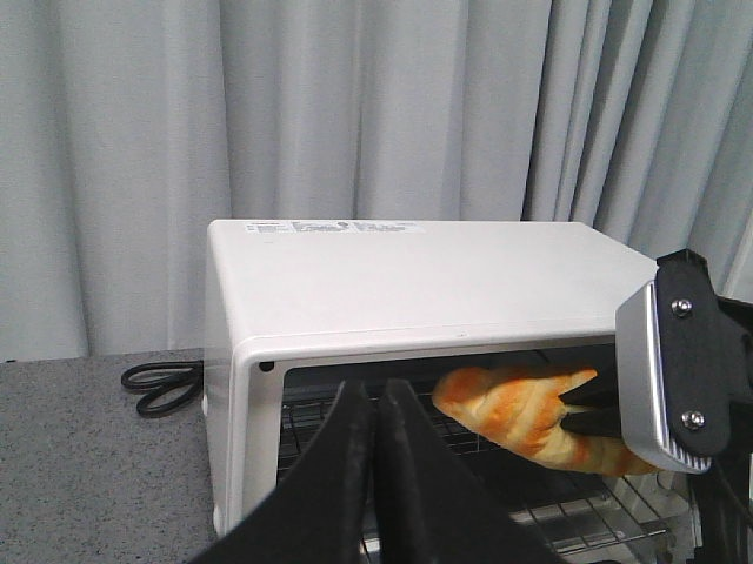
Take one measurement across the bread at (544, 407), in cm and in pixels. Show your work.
Actual span ≈ 5.5 cm
Endpoints: (542, 464), (547, 367)
Span in the image = √((547 - 542)² + (464 - 367)²) = 97 px
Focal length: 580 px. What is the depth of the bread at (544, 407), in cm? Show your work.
Distance = focal length · actual span / span in the image = 580 · 5.5 / 97 = 32.9 cm
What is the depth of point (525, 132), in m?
0.720
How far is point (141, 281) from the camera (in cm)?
62.1
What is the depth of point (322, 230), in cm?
45.7
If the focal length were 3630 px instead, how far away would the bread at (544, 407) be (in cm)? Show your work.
Distance = focal length · actual span / span in the image = 3630 · 5.5 / 97 = 205.8 cm
